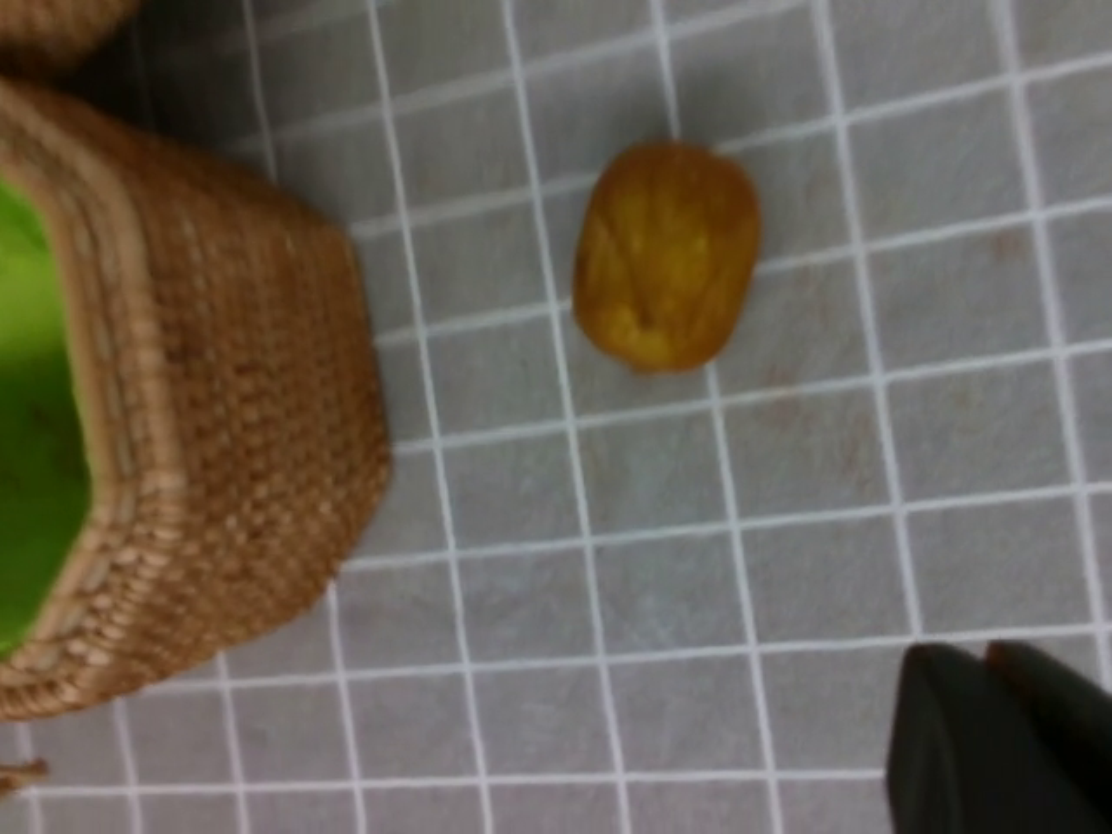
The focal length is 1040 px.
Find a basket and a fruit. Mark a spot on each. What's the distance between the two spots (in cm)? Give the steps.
Basket: pixel (226, 381), depth: about 27.7 cm
Fruit: pixel (669, 238), depth: about 29.0 cm
Gap across the image: about 12.5 cm
Depth gap = 29.0 - 27.7 = 1.3 cm
Distance = sqrt(gap across the image^2 + depth gap^2) = sqrt(12.5^2 + 1.3^2) = 12.6 cm
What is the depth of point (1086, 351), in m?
0.316
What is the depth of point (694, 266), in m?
0.292
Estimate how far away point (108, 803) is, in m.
0.393
